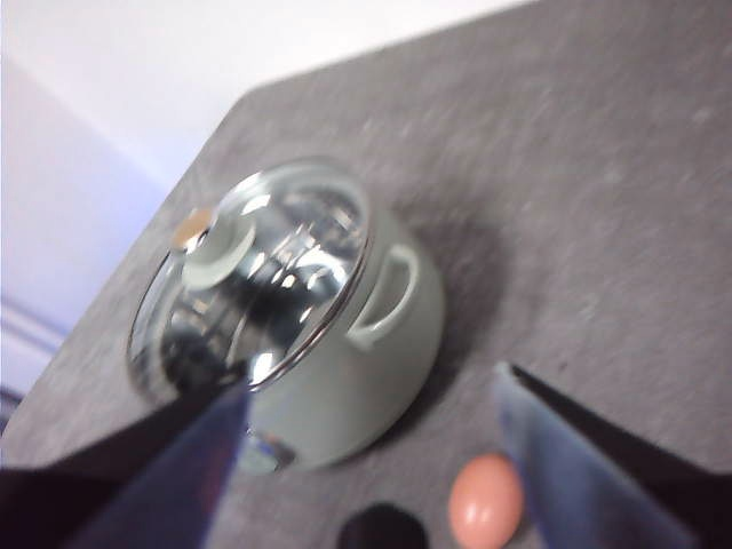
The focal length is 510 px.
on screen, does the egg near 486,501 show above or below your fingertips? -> below
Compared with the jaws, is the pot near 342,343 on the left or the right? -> left
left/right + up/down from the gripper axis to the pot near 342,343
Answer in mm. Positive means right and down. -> [-20, 89]
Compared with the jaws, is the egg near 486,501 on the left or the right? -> right
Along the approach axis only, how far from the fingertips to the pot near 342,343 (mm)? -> 176
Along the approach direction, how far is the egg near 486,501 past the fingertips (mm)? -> 131
